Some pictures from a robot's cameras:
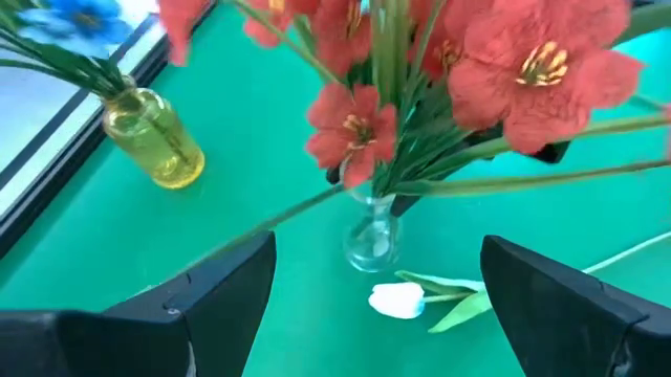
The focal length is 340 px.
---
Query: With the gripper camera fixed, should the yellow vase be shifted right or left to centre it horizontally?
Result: right
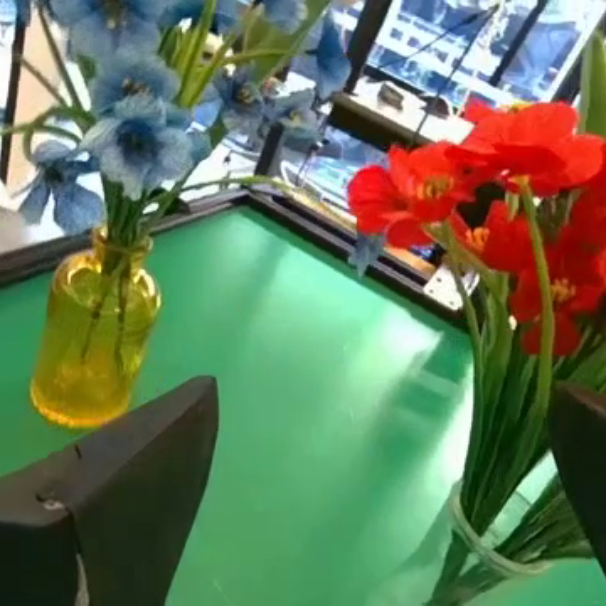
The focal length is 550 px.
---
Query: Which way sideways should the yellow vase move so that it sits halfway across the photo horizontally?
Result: right
